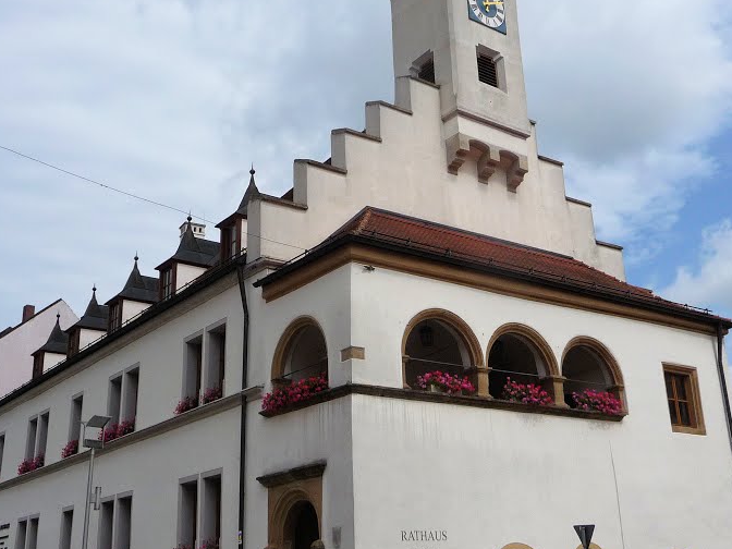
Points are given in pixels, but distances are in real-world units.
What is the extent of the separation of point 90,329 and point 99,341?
422 cm

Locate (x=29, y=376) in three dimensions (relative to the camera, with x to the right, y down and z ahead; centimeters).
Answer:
(-1634, 494, 4586)

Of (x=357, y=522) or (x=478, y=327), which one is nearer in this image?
(x=357, y=522)

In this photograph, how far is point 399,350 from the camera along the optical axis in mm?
18609

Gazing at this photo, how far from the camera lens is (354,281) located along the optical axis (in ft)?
60.2

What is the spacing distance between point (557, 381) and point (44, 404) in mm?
20084

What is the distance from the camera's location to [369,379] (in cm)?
1792

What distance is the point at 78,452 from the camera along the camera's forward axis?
94.8 ft

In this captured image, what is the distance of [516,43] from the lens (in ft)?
89.2

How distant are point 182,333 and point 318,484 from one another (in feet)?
25.7

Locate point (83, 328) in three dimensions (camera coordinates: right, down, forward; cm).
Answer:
(-981, 186, 3267)

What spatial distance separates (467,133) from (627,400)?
7910mm

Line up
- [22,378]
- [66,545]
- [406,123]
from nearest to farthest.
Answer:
[406,123]
[66,545]
[22,378]

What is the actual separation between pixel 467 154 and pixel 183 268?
847cm

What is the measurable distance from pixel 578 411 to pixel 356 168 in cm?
771

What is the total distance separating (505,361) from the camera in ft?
76.5

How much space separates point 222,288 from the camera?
73.5ft

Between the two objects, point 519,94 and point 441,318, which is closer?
point 441,318

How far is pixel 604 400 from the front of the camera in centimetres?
2152

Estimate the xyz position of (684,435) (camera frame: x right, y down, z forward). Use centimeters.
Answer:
(777, 391, 2297)

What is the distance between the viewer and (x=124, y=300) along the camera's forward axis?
29084 millimetres

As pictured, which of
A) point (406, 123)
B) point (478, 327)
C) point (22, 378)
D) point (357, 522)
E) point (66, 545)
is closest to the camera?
point (357, 522)

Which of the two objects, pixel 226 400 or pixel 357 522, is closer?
pixel 357 522
